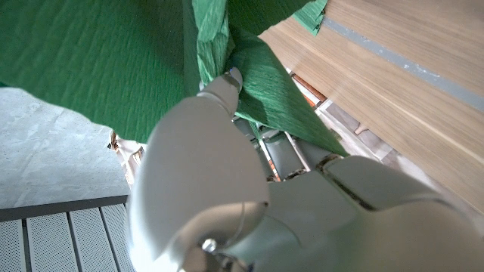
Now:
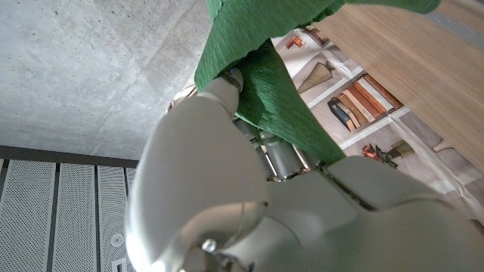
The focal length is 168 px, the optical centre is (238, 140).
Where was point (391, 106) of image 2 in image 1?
[318, 99]
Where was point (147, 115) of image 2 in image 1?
[88, 146]
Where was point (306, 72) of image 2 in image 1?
hidden
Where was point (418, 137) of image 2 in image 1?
[342, 125]
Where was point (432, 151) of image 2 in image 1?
[354, 135]
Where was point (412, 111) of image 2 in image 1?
[334, 102]
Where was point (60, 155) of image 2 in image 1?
out of view
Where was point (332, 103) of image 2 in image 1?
hidden
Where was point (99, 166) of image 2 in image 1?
[29, 218]
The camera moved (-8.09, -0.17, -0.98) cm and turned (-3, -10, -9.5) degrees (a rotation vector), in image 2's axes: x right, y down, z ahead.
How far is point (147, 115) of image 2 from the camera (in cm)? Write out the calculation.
In image 1: (88, 146)
Lens distortion: small
With the camera's turn undone = (88, 146) rotated by (3, 10, 9.5) degrees = (135, 117)
Disparity in x = 135 - 147 = -12 px
Pixels from centre = 135 - 238 = -103 px
Depth = (focal length * move right - pixels from centre * move ahead) / disparity = (168 * (-8.09) - (-103) * (-0.98)) / (-12) = (-1359.12 - 100.94) / (-12) = -1460.06 / (-12) = 121.7 cm
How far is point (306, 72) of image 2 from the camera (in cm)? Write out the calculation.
In image 1: hidden, so can't triangulate
Estimated depth ~ 65.1 cm
